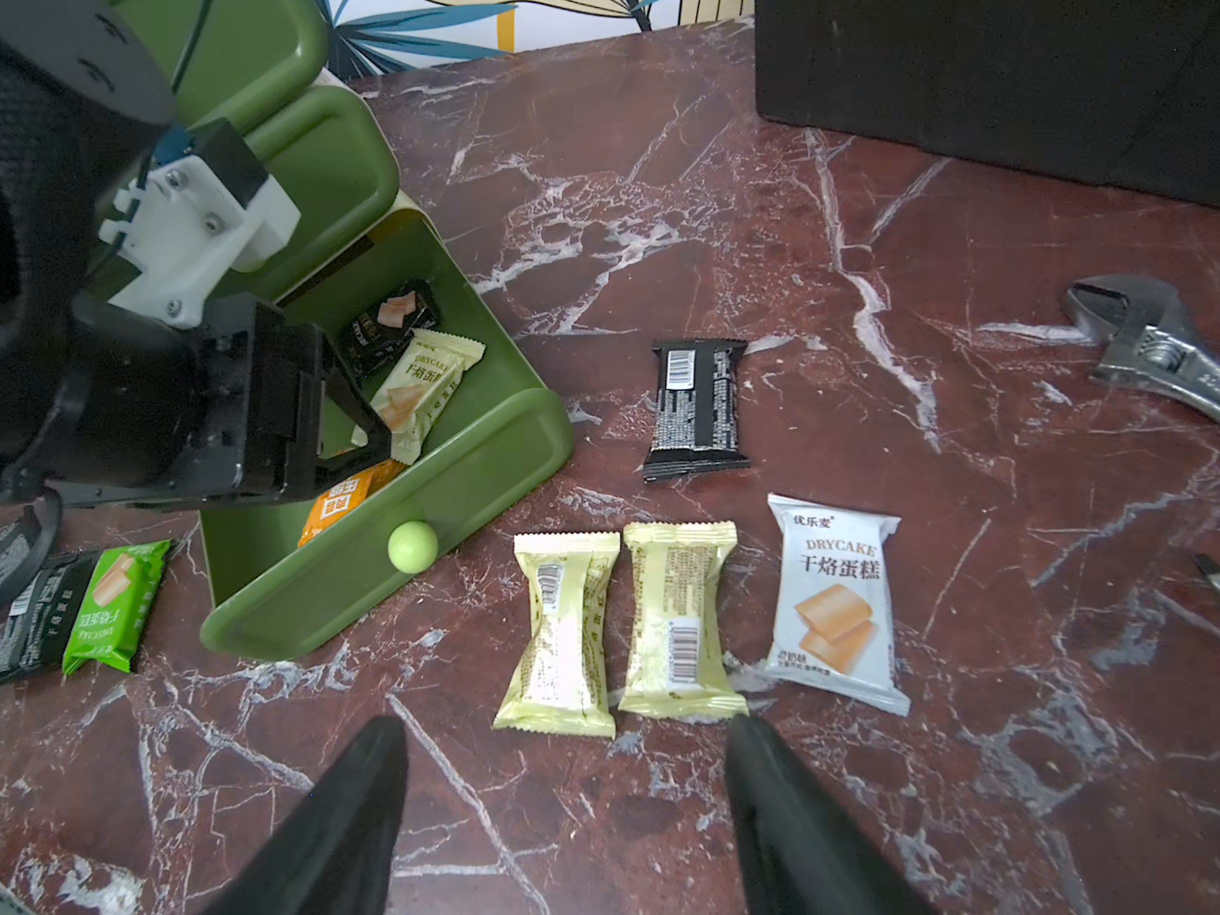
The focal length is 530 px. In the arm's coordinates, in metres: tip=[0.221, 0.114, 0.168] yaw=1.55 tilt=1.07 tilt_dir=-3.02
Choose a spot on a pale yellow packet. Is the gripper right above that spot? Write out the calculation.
Pale yellow packet: pixel (557, 690)
Spot straight below the gripper: (663, 786)
Error right in the image: about -0.041 m
Error up in the image: about 0.032 m
Image right, in the arm's axes = (cos(yaw), sin(yaw)) = (cos(1.55), sin(1.55)) = (0.021, 1.000)
Image up, in the arm's axes = (-sin(yaw), cos(yaw)) = (-1.000, 0.021)
Move = error right * image right + error up * image up = -0.041 * (0.021, 1.000) + 0.032 * (-1.000, 0.021) = (-0.033, -0.040) m
Goal = tip + move = (0.221, 0.114) + (-0.033, -0.040) = (0.188, 0.074) m
Distance to move = sqrt((-0.033)^2 + (-0.040)^2) = 0.052 m
Lined up (within 0.02 m)? 0.052 >= 0.02, so no
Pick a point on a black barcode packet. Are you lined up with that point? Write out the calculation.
Black barcode packet: pixel (694, 447)
Spot straight below the gripper: (663, 786)
Error right in the image: about 0.031 m
Error up in the image: about 0.140 m
Image right, in the arm's axes = (cos(yaw), sin(yaw)) = (cos(1.55), sin(1.55)) = (0.021, 1.000)
Image up, in the arm's axes = (-sin(yaw), cos(yaw)) = (-1.000, 0.021)
Move = error right * image right + error up * image up = 0.031 * (0.021, 1.000) + 0.140 * (-1.000, 0.021) = (-0.139, 0.034) m
Goal = tip + move = (0.221, 0.114) + (-0.139, 0.034) = (0.082, 0.148) m
Distance to move = sqrt((-0.139)^2 + 0.034^2) = 0.143 m
Lined up (within 0.02 m)? 0.143 >= 0.02, so no
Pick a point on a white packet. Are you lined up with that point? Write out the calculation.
White packet: pixel (831, 644)
Spot straight below the gripper: (663, 786)
Error right in the image: about 0.074 m
Error up in the image: about 0.046 m
Image right, in the arm's axes = (cos(yaw), sin(yaw)) = (cos(1.55), sin(1.55)) = (0.021, 1.000)
Image up, in the arm's axes = (-sin(yaw), cos(yaw)) = (-1.000, 0.021)
Move = error right * image right + error up * image up = 0.074 * (0.021, 1.000) + 0.046 * (-1.000, 0.021) = (-0.044, 0.075) m
Goal = tip + move = (0.221, 0.114) + (-0.044, 0.075) = (0.177, 0.189) m
Distance to move = sqrt((-0.044)^2 + 0.075^2) = 0.087 m
Lined up (within 0.02 m)? 0.087 >= 0.02, so no
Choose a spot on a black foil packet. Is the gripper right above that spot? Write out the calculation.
Black foil packet: pixel (372, 341)
Spot straight below the gripper: (663, 786)
Error right in the image: about -0.171 m
Error up in the image: about 0.243 m
Image right, in the arm's axes = (cos(yaw), sin(yaw)) = (cos(1.55), sin(1.55)) = (0.021, 1.000)
Image up, in the arm's axes = (-sin(yaw), cos(yaw)) = (-1.000, 0.021)
Move = error right * image right + error up * image up = -0.171 * (0.021, 1.000) + 0.243 * (-1.000, 0.021) = (-0.247, -0.166) m
Goal = tip + move = (0.221, 0.114) + (-0.247, -0.166) = (-0.026, -0.052) m
Distance to move = sqrt((-0.247)^2 + (-0.166)^2) = 0.298 m
Lined up (within 0.02 m)? 0.298 >= 0.02, so no
